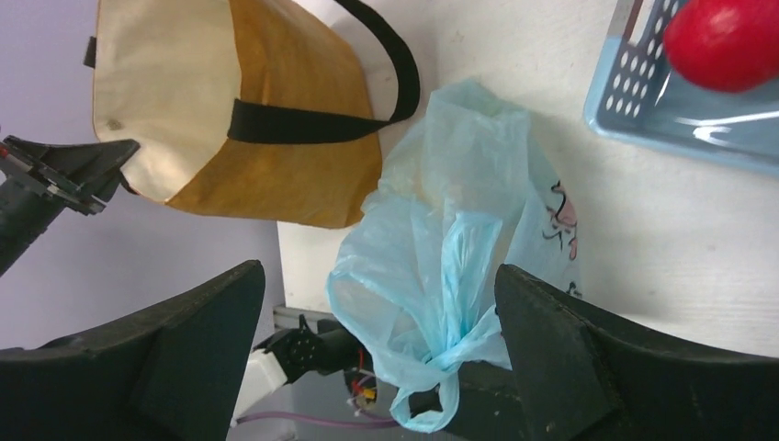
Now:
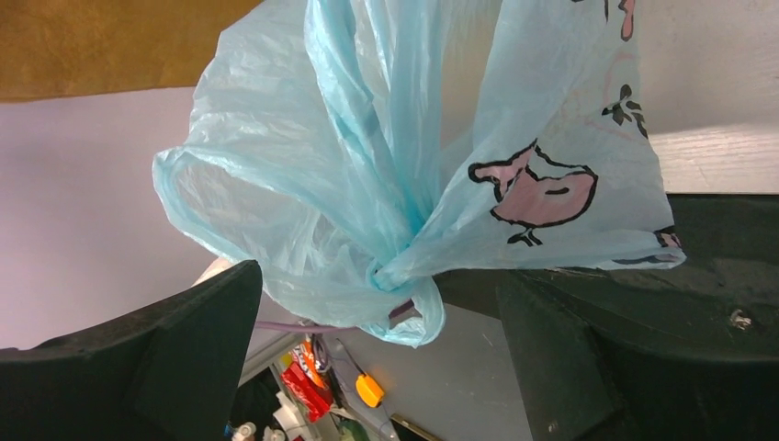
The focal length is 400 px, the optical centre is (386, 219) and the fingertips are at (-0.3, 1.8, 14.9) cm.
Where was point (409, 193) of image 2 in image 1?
[464, 315]
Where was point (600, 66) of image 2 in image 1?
[558, 271]
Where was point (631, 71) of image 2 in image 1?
[575, 274]
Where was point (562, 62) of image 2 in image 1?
[539, 267]
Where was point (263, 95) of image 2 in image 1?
[381, 250]
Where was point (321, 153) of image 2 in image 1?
[413, 287]
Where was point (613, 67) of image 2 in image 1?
[565, 272]
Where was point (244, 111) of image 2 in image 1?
[373, 257]
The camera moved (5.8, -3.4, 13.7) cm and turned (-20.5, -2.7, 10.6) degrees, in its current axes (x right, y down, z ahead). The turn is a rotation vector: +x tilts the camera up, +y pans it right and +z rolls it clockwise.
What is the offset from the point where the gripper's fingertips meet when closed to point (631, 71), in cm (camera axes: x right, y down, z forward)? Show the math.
Same point in image 1: (575, 274)
Lens distortion: small
With the camera's turn undone = (575, 274) rotated by (20.5, 2.7, -10.6) degrees = (599, 89)
Parallax in x = 599 - 631 = -32 px
Pixels from centre = 599 - 386 = 213 px
Depth = (focal length · move right - pixels from centre · move ahead) / parallax = (400 · 5.8 - 213 · 13.7) / (-32) = (2320 - 2918.1) / (-32) = -598.1 / (-32) = 18.7 cm
Right of the camera ≈ 11.6 cm
Down from the camera ≈ -7.1 cm
Offset = (right, down, depth) - fingertips = (11.6, -7.1, 18.7) - (-0.3, 1.8, 14.9) = (11.9, -8.9, 3.8) cm
Would closing now pinch that exact spot? no
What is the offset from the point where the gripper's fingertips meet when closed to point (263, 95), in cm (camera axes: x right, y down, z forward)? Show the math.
Same point in image 1: (381, 250)
Lens distortion: small
With the camera's turn undone = (381, 250) rotated by (20.5, 2.7, -10.6) degrees = (392, 103)
Parallax in x = 392 - 263 = 129 px
Pixels from centre = 392 - 386 = 6 px
Depth = (focal length · move right - pixels from centre · move ahead) / parallax = (400 · 5.8 - 6 · 13.7) / 129 = (2320 - 82.2) / 129 = 2237.8 / 129 = 17.3 cm
Right of the camera = (x - centre x) · depth / focal length = (263 - 386) · 17.3 / 400 = -5.3 cm
Down from the camera = (y - centre y) · depth / focal length = (95 - 219) · 17.3 / 400 = -5.4 cm
Offset = (right, down, depth) - fingertips = (-5.3, -5.4, 17.3) - (-0.3, 1.8, 14.9) = (-5.0, -7.2, 2.4) cm
Would closing now pinch that exact spot? no
